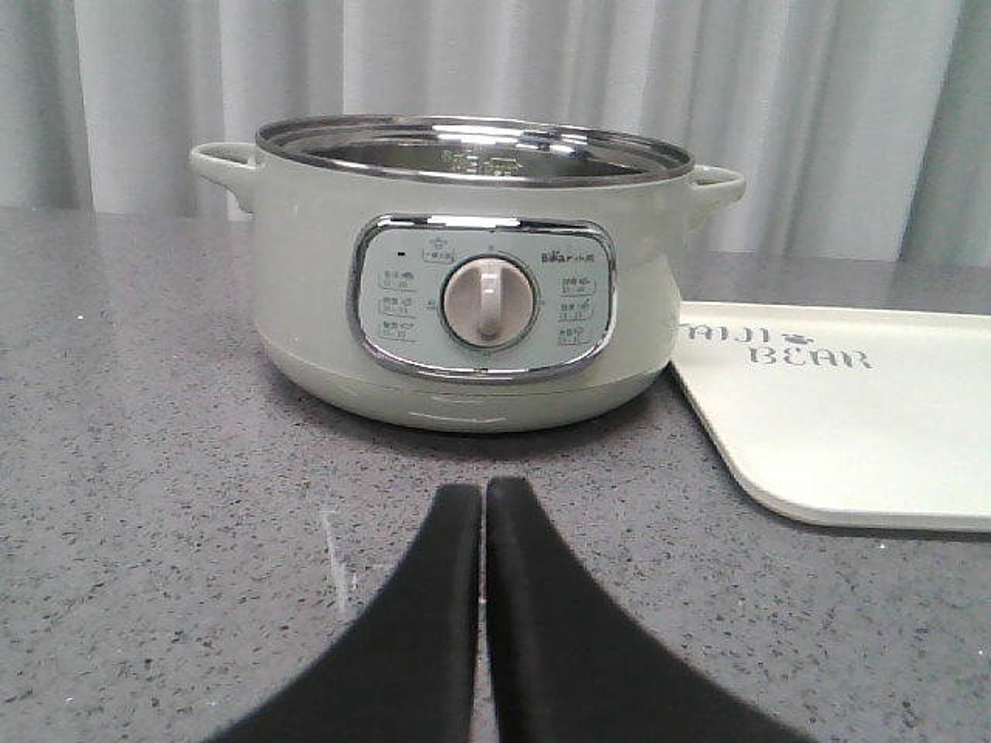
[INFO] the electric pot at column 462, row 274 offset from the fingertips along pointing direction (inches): 8
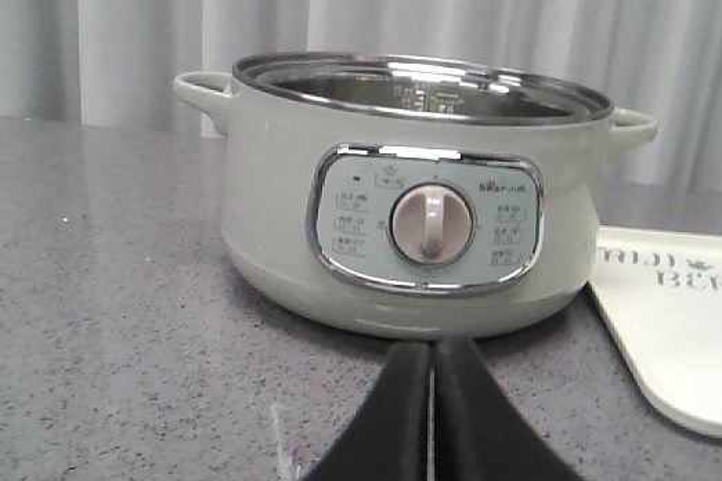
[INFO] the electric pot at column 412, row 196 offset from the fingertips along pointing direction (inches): 8
